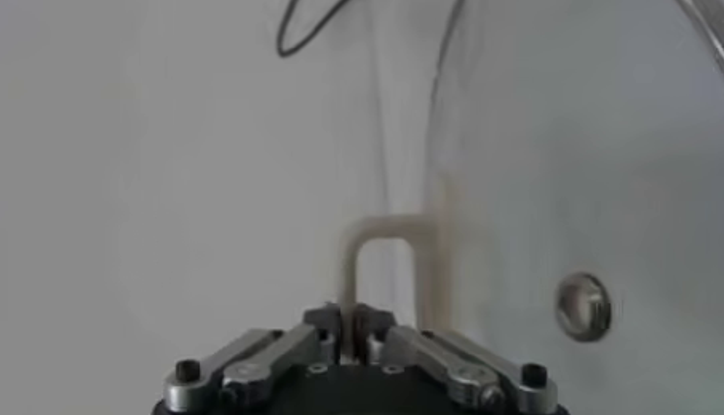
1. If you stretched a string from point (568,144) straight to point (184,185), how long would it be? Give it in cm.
46.4
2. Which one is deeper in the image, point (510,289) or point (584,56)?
point (510,289)
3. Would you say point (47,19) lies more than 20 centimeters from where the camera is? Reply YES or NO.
YES
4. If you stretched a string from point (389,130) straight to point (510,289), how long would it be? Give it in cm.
31.6
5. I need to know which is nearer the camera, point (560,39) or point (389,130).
point (560,39)
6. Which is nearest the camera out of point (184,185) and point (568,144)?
point (568,144)
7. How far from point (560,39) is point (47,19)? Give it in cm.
56.0
